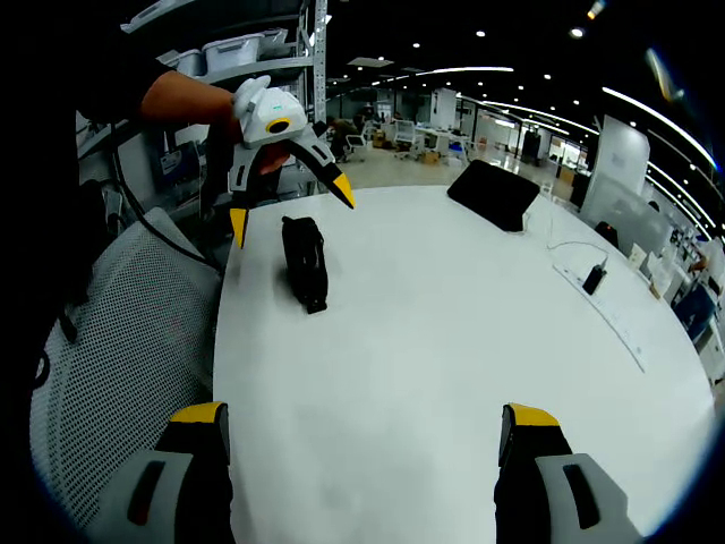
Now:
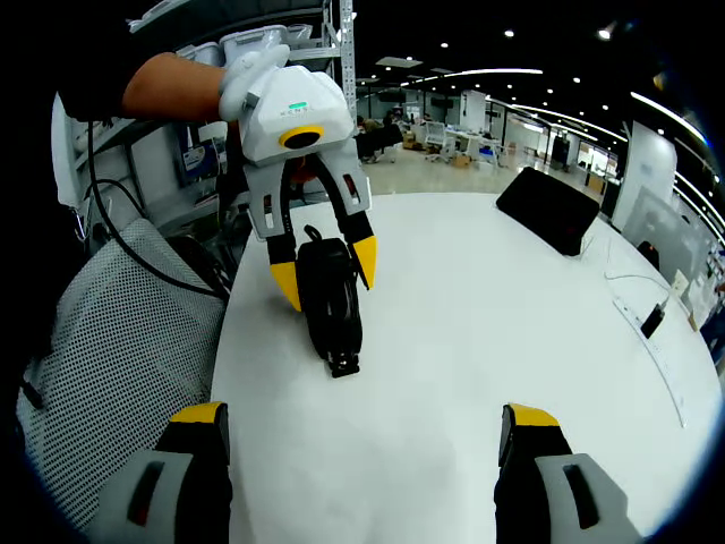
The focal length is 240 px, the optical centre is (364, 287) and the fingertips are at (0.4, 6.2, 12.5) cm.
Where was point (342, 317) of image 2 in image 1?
[312, 267]
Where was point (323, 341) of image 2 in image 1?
[302, 288]
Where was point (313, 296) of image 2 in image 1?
[294, 251]
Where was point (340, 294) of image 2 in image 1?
[312, 251]
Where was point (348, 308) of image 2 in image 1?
[317, 261]
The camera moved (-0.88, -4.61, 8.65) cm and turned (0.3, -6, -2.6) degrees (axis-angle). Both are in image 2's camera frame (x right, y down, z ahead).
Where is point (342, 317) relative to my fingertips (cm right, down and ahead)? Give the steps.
Same point in image 1: (312, 267)
Lens distortion: small
With the camera's turn undone = (312, 267) rotated by (-0.3, 6, 2.6) degrees = (339, 267)
Shift in y = 267 - 317 = -50 px
Pixels from centre = 267 - 287 = -20 px
Depth = (focal length × move down - pixels from centre × move ahead) / shift = (240 × (-4.61) - (-20) × 8.65) / (-50) = (-1106.4 - (-173)) / (-50) = -933.4 / (-50) = 18.7 cm
Right of the camera = (x - centre x) × depth / focal length = (342 - 364) × 18.7 / 240 = -1.7 cm
Down from the camera = (y - centre y) × depth / focal length = (317 - 287) × 18.7 / 240 = 2.3 cm
Offset = (right, down, depth) - fingertips = (-1.7, 2.3, 18.7) - (0.4, 6.2, 12.5) = (-2.1, -3.9, 6.2) cm
If I closed now, would that point be between the fingertips? no
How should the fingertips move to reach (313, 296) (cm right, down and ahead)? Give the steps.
Same point in image 1: (294, 251)
Lens distortion: small
With the camera's turn undone = (294, 251) rotated by (-0.3, 6, 2.6) degrees = (322, 251)
Shift in y = 251 - 296 = -45 px
Pixels from centre = 251 - 287 = -36 px
Depth = (focal length × move down - pixels from centre × move ahead) / shift = (240 × (-4.61) - (-36) × 8.65) / (-45) = (-1106.4 - (-311.4)) / (-45) = -795 / (-45) = 17.7 cm
Right of the camera = (x - centre x) × depth / focal length = (313 - 364) × 17.7 / 240 = -3.8 cm
Down from the camera = (y - centre y) × depth / focal length = (296 - 287) × 17.7 / 240 = 0.7 cm
Offset = (right, down, depth) - fingertips = (-3.8, 0.7, 17.7) - (0.4, 6.2, 12.5) = (-4.2, -5.5, 5.2) cm
If I closed now, would that point be between the fingertips? no
